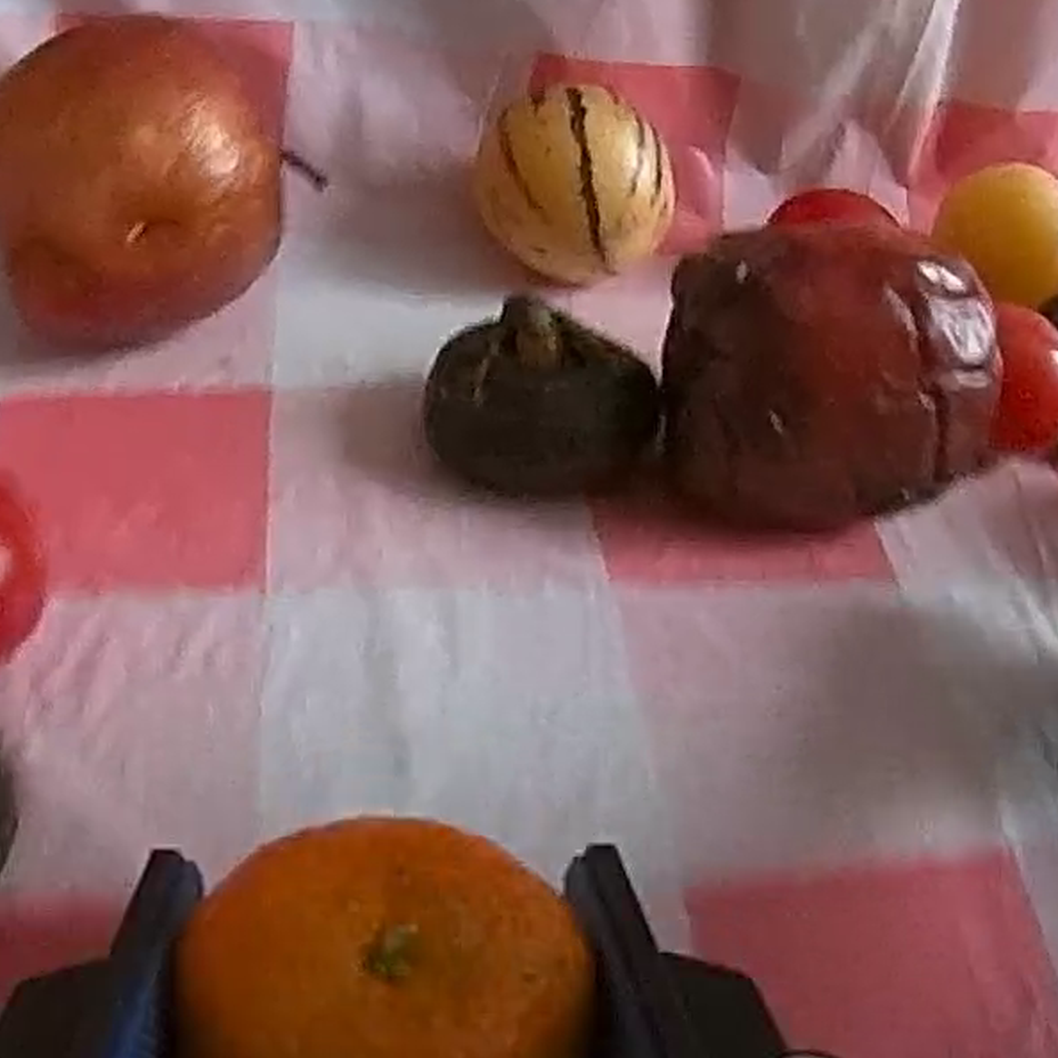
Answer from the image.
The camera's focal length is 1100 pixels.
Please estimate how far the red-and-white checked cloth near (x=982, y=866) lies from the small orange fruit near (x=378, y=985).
10.5 centimetres.
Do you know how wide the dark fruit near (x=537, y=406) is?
4.0 centimetres.
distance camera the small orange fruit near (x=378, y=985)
9.2 centimetres.
